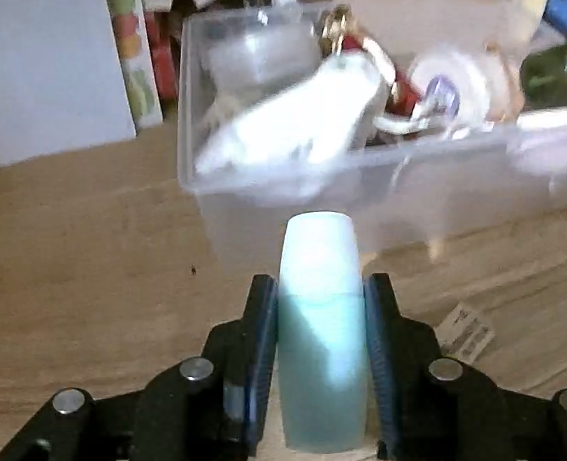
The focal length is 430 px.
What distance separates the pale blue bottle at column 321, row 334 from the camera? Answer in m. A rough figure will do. About 0.11 m.
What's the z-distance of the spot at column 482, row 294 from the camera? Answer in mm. Depth: 202 mm.
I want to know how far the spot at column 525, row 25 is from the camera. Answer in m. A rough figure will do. Close to 0.26 m.
